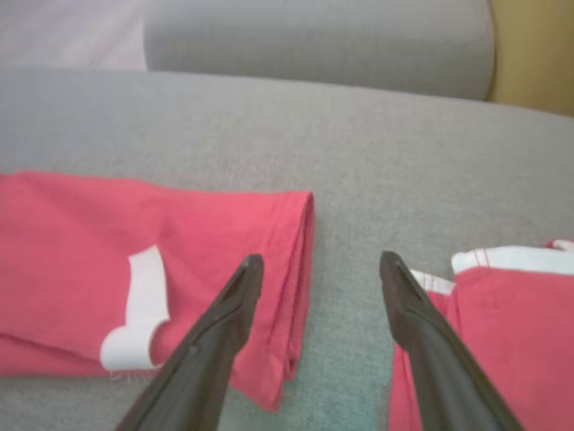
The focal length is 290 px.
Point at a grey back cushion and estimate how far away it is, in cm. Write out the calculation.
Position in the image: (318, 35)
Opposite edges: (145, 50), (493, 50)
Span in the image = 493 − 145 = 348 px
Actual span ≈ 53.4 cm
Distance = focal length × actual span ÷ span in the image = 290 × 53.4 ÷ 348 = 44.5 cm
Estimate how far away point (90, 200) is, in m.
0.175
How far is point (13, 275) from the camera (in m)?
0.155
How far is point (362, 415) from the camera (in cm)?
13.9
